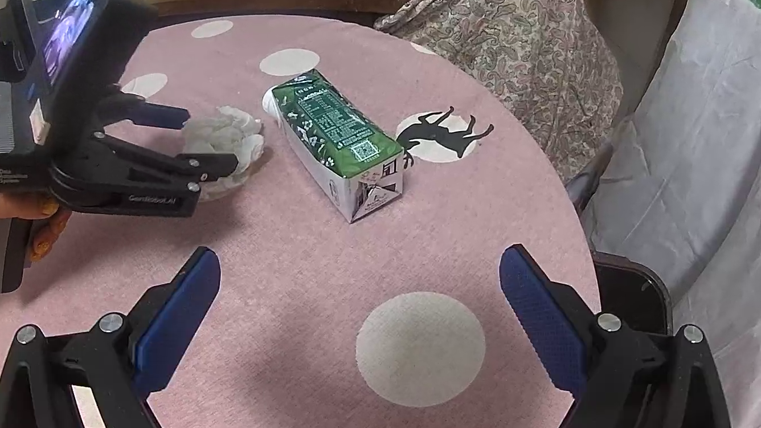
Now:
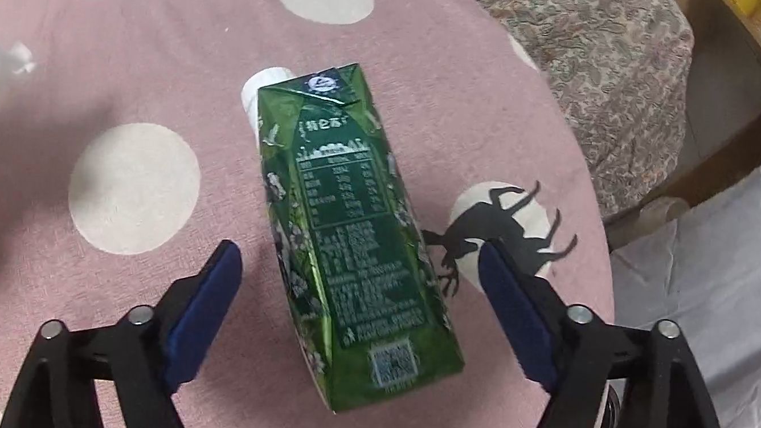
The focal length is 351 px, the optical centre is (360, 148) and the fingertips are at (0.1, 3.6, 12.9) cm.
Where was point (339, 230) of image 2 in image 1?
[324, 115]
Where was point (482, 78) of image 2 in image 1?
[399, 71]
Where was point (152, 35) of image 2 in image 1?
[195, 107]
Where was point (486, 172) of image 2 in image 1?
[412, 111]
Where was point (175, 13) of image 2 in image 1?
[203, 94]
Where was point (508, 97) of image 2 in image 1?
[419, 74]
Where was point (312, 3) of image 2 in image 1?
[282, 67]
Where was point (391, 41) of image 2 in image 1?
[336, 71]
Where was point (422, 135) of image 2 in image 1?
[367, 105]
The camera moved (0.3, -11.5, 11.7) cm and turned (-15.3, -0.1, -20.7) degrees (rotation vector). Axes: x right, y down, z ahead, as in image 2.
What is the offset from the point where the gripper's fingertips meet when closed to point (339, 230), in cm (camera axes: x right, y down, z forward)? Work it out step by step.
Same point in image 1: (324, 115)
Lens distortion: small
With the camera's turn undone = (324, 115) rotated by (15.3, 0.1, 20.7) degrees = (355, 6)
Disparity in y = 6 - 230 = -224 px
Pixels from centre = 6 - 148 = -142 px
Depth = (focal length * move down - pixels from centre * move ahead) / disparity = (351 * (-11.5) - (-142) * 11.7) / (-224) = (-4036.5 - (-1661.4)) / (-224) = -2375.1 / (-224) = 10.6 cm
Right of the camera = (x - centre x) * depth / focal length = (339 - 360) * 10.6 / 351 = -0.6 cm
Down from the camera = (y - centre y) * depth / focal length = (230 - 148) * 10.6 / 351 = 2.5 cm
From the fingertips = (right, down, depth) - fingertips = (-0.6, 2.5, 10.6) - (0.1, 3.6, 12.9) = (-0.7, -1.1, -2.3) cm
Is that point where the fingertips would close? maybe
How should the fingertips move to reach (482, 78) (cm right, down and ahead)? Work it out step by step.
Same point in image 1: (399, 71)
Lens distortion: small
With the camera's turn undone = (399, 71) rotated by (15.3, 0.1, 20.7) degrees = (448, -12)
Disparity in y = -12 - 78 = -90 px
Pixels from centre = -12 - 148 = -160 px
Depth = (focal length * move down - pixels from centre * move ahead) / disparity = (351 * (-11.5) - (-160) * 11.7) / (-90) = (-4036.5 - (-1872)) / (-90) = -2164.5 / (-90) = 24.1 cm
Right of the camera ≈ 8.9 cm
Down from the camera ≈ -5.1 cm
From the fingertips = (right, down, depth) - fingertips = (8.9, -5.1, 24.1) - (0.1, 3.6, 12.9) = (8.8, -8.7, 11.2) cm
Is that point where the fingertips would close? no
